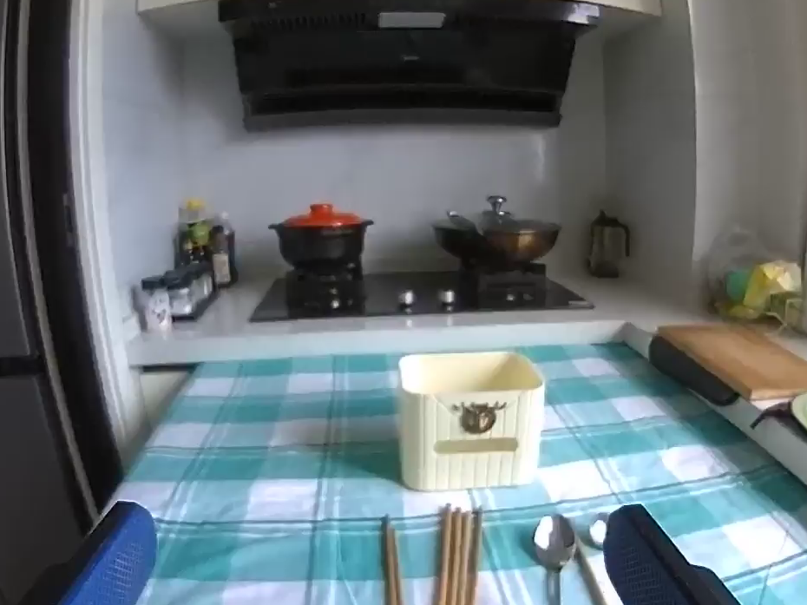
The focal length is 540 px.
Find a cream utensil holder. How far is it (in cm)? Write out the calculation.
Position in the image: (469, 409)
Edges: (399, 421), (542, 421)
Apparent size = 542 - 399 = 143 px
True size: about 16.3 cm
Depth = focal length * true size / apparent size = 540 * 16.3 / 143 = 61.6 cm
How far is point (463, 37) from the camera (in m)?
1.19
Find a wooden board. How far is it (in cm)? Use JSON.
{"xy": [744, 358], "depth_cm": 74.9}
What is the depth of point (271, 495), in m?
0.61
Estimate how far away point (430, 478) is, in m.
0.61
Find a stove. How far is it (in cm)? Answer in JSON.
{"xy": [301, 295], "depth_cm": 122.6}
